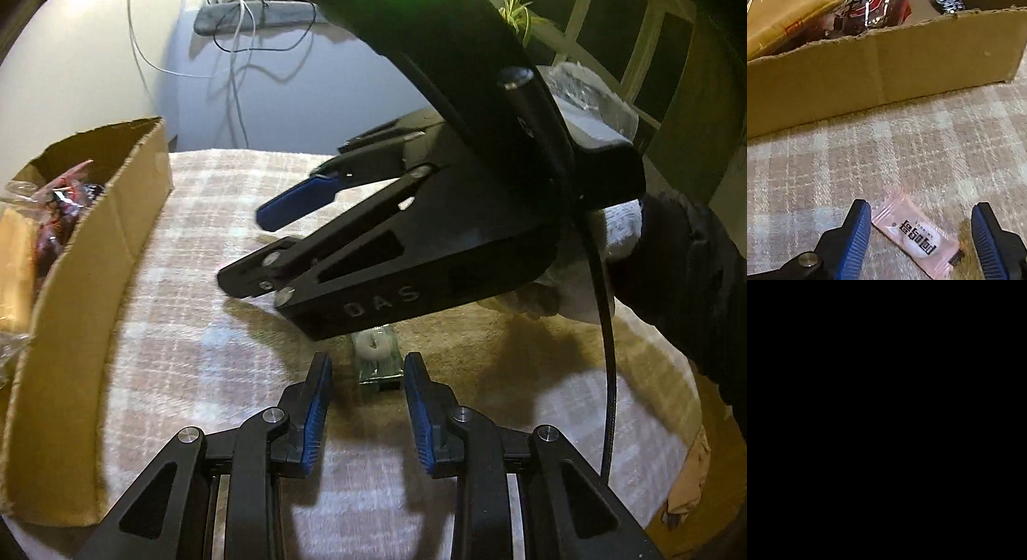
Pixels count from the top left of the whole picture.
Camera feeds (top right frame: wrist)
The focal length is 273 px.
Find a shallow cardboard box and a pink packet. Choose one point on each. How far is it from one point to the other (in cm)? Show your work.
Shallow cardboard box: at (850, 81), depth ≈ 14.2 cm
Pink packet: at (917, 237), depth ≈ 12.5 cm
Difference across the image ≈ 8.6 cm
Depth difference = 14.2 - 12.5 = 1.7 cm
Distance = sqrt(difference across the image^2 + depth difference^2) = sqrt(8.6^2 + 1.7^2) = 8.8 cm
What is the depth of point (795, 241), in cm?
12.5
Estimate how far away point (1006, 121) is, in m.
0.167
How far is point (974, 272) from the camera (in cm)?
11.8
